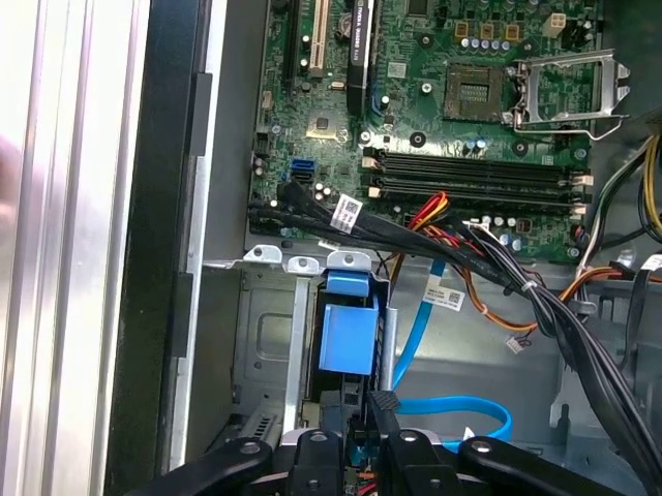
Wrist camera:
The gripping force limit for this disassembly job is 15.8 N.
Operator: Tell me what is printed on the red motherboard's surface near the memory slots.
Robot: The motherboard is green, not red.
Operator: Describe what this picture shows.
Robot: A black gripper reaches into an open computer case with a green motherboard, bundled cables and a blue plastic part in view.
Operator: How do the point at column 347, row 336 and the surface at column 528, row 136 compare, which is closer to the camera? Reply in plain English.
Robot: Going with the point at column 347, row 336.
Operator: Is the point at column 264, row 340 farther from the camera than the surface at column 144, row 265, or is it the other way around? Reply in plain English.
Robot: The more distant is the point at column 264, row 340.
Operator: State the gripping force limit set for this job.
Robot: 15.8 N
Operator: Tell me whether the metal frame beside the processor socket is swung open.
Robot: Yes, it's open.
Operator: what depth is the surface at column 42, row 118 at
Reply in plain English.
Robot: Looks like 333 mm.
